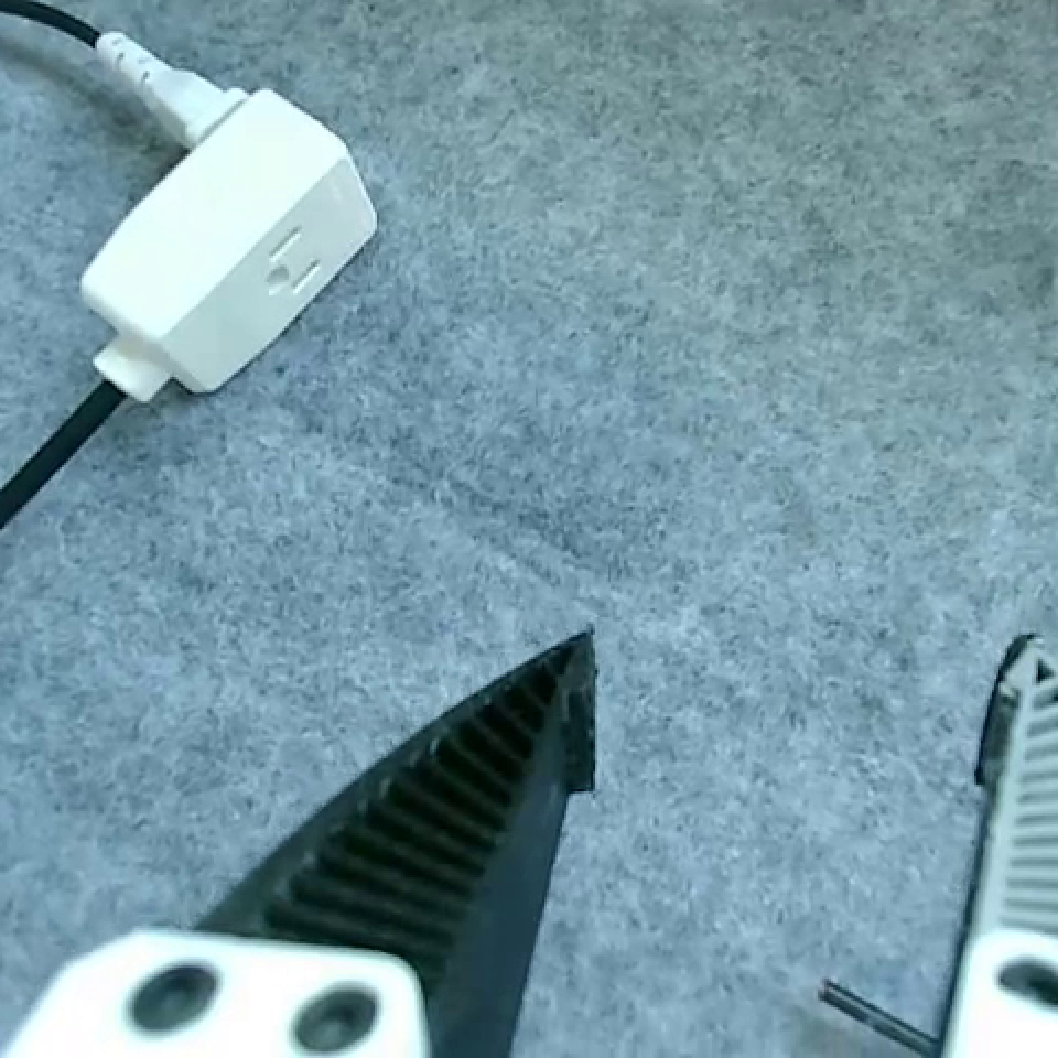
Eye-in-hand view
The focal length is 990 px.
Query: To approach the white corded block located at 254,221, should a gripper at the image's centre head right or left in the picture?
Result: left
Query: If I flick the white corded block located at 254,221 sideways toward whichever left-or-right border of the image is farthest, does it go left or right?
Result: right
